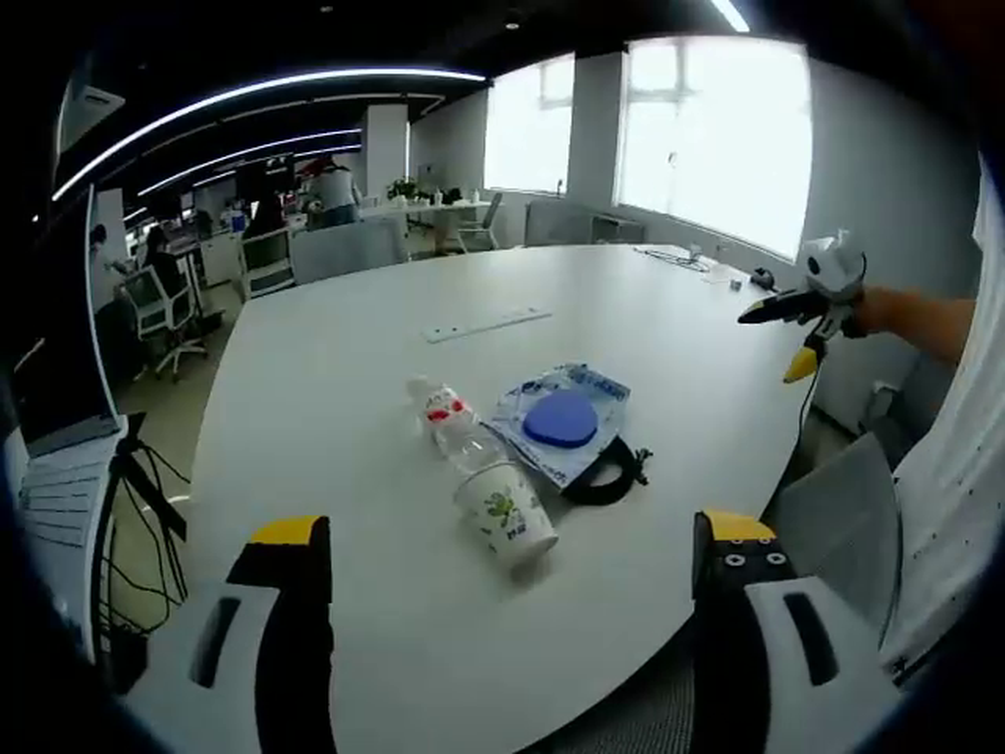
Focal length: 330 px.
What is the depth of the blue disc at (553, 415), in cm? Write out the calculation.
Physical size ≈ 7.9 cm
Opposite edges: (531, 410), (595, 426)
Size in pixels = √((595 − 531)² + (426 − 410)²) = 66 px
Depth = focal length × physical size ÷ size in pixels = 330 × 7.9 ÷ 66 = 39.5 cm
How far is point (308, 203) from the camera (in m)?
2.091
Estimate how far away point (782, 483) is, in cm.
32.8
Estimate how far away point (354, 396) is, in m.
0.452
